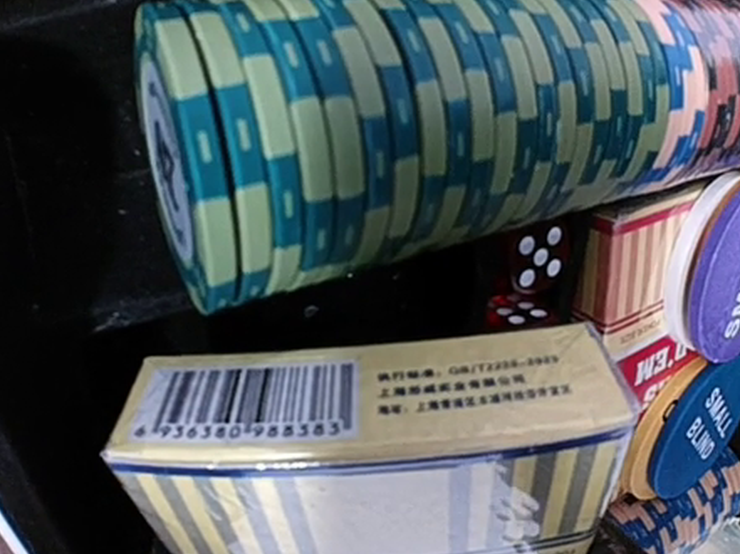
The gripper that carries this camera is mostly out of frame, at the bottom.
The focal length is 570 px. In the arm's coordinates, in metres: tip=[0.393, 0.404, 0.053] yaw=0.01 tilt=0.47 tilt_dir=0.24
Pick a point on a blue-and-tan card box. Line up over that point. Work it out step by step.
Blue-and-tan card box: at (405, 496)
Going straight down, the gripper lands at: (386, 546)
Error right in the image ≈ -0.007 m (as if seen from straight overhead; perspective puts the point's pixel right of the landing spot)
Error up in the image ≈ 0.030 m
Image right, in the arm's axes = (cos(yaw), sin(yaw)) = (cos(0.01), sin(0.01)) = (1.000, 0.010)
Image up, in the arm's axes = (-sin(yaw), cos(yaw)) = (-0.010, 1.000)
Move = error right · image right + error up · image up = -0.007 · (1.000, 0.010) + 0.030 · (-0.010, 1.000) = (-0.007, 0.030) m
Target = tip + move = (0.393, 0.404) + (-0.007, 0.030) = (0.386, 0.434) m
Length of the move = √((-0.007)² + 0.030²) = 0.031 m
Already lined up (within 0.02 m)? 0.031 ≥ 0.02, so no
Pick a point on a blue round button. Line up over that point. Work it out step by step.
Blue round button: at (702, 422)
Going straight down, the gripper lands at: (386, 546)
Error right in the image ≈ 0.100 m
Error up in the image ≈ -0.012 m (as if seen from straight overhead; perspective puts the point's pixel above the landing spot)
Image right, in the arm's axes = (cos(yaw), sin(yaw)) = (cos(0.01), sin(0.01)) = (1.000, 0.010)
Image up, in the arm's axes = (-sin(yaw), cos(yaw)) = (-0.010, 1.000)
Move = error right · image right + error up · image up = 0.100 · (1.000, 0.010) + (-0.012) · (-0.010, 1.000) = (0.100, -0.011) m
Target = tip + move = (0.393, 0.404) + (0.100, -0.011) = (0.493, 0.393) m
Length of the move = √(0.100² + (-0.011)²) = 0.101 m
Already lined up (within 0.02 m)? 0.101 ≥ 0.02, so no
